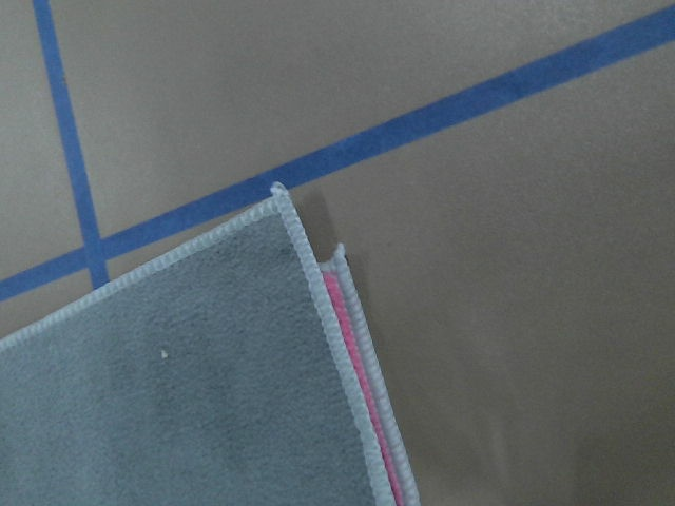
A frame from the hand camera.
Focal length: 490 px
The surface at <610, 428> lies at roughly 144 mm from the camera.
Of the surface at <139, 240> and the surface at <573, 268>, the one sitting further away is the surface at <139, 240>.
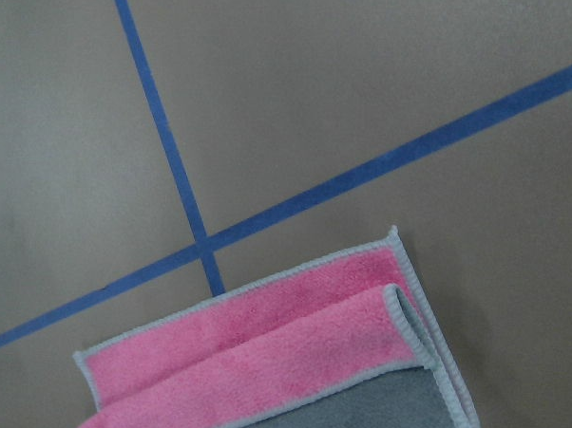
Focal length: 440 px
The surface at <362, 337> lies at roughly 215 mm from the camera.
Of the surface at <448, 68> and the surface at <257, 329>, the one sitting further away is the surface at <257, 329>.
